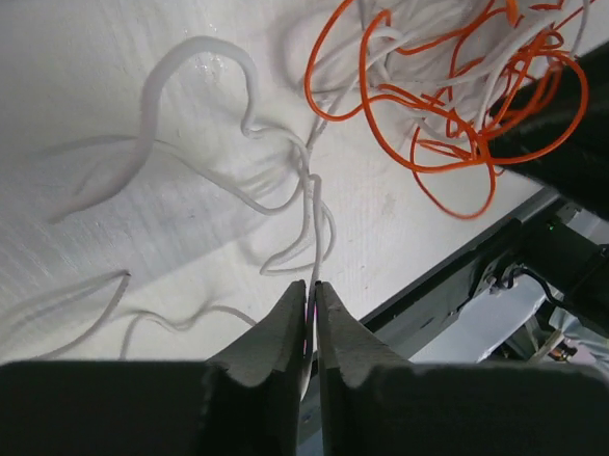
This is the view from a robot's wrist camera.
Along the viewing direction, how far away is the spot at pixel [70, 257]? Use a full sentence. Seen from the camera, the spot at pixel [70, 257] lies at a depth of 13.2cm.
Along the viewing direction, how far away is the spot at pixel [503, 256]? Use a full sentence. Seen from the camera, the spot at pixel [503, 256] lies at a depth of 42.5cm.
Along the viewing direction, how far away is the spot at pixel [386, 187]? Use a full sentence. Seen from the camera, the spot at pixel [386, 187] lies at a depth of 22.0cm.
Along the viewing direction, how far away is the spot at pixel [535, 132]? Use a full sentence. Seen from the camera, the spot at pixel [535, 132] lies at a depth of 17.2cm.
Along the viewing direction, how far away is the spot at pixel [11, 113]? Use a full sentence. Seen from the camera, the spot at pixel [11, 113] lies at a depth of 9.9cm.
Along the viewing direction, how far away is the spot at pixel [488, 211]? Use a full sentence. Seen from the camera, the spot at pixel [488, 211] lies at a depth of 34.1cm.
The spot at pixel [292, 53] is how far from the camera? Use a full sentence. Measured from the camera, the spot at pixel [292, 53] is 13.5cm away.
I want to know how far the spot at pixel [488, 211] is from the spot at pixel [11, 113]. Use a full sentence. Taking depth into account, the spot at pixel [488, 211] and the spot at pixel [11, 113] are 33.2cm apart.
